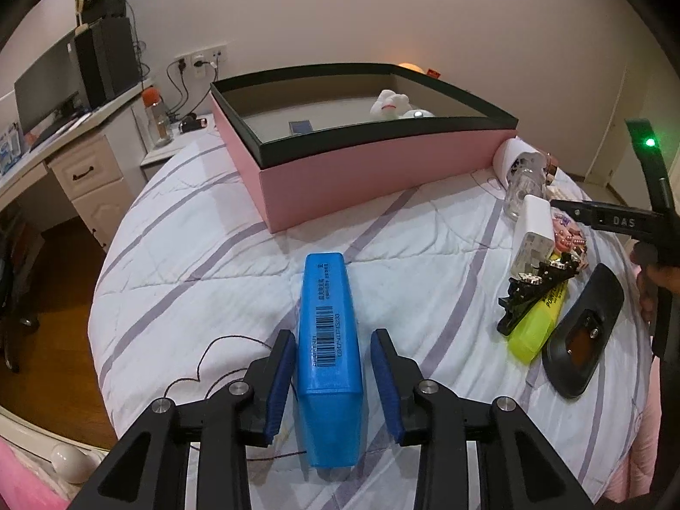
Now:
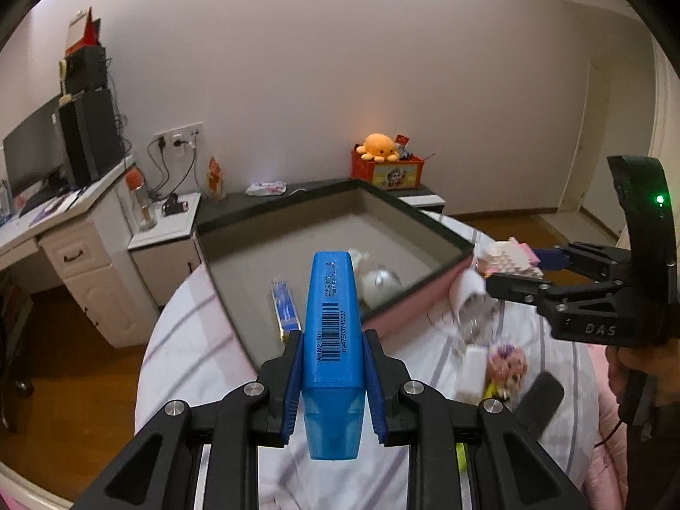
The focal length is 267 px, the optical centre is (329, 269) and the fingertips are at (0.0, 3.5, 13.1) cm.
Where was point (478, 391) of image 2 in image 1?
[550, 238]
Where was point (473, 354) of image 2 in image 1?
[535, 199]
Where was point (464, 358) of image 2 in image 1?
[523, 209]
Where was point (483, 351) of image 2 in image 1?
[545, 201]
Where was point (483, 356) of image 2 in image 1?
[546, 206]
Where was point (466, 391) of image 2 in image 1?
[536, 235]
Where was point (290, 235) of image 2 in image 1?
[318, 103]
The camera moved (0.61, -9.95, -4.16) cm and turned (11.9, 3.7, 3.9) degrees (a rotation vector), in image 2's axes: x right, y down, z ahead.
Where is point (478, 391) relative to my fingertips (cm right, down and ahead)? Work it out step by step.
In image 1: (550, 238)
Lens distortion: too large to triangulate
Depth by eye ≈ 18.5 cm
Right of the camera ≈ 12.8 cm
Down from the camera ≈ 10.5 cm
From the fingertips = (right, down, depth) - fingertips = (12.8, 10.5, 18.5) - (0.0, 3.5, 13.1) = (12.8, 7.0, 5.4) cm
Between the fingers? no
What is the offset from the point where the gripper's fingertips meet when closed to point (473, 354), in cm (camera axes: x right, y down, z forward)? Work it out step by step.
In image 1: (535, 199)
Lens distortion: too large to triangulate
Depth by eye ≈ 21.1 cm
Right of the camera ≈ 13.3 cm
Down from the camera ≈ 7.9 cm
From the fingertips = (right, down, depth) - fingertips = (13.3, 7.9, 21.1) - (0.0, 3.5, 13.1) = (13.3, 4.4, 8.0) cm
Between the fingers? no
